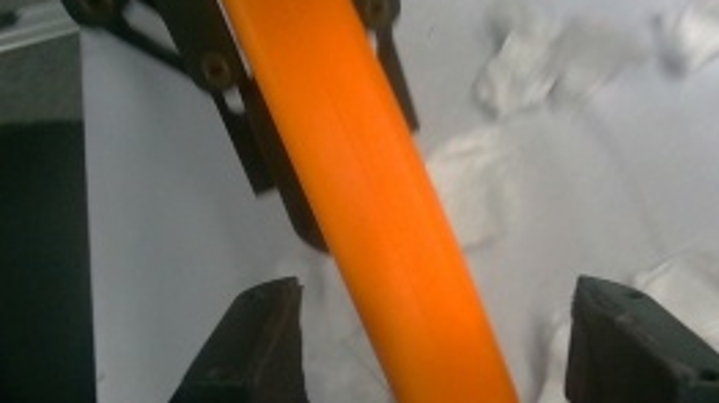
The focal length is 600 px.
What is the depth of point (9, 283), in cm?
27.5
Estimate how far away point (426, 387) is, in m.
0.09
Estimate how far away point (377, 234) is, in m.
0.08
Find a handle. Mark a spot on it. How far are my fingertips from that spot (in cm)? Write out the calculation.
Where the fingertips would meet: at (430, 324), depth ~ 11.2 cm
Handle: at (407, 278), depth ~ 8.3 cm
Ahead = object depth - fingertip depth = 8.3 - 11.2 = -2.9 cm
Right of the fingertips ~ -0.5 cm
Down from the fingertips ~ -0.8 cm
Straight-line distance = sqrt(ahead**2 + right**2 + down**2) = sqrt((-2.9)**2 + (-0.5)**2 + (-0.8)**2) = 3.0 cm
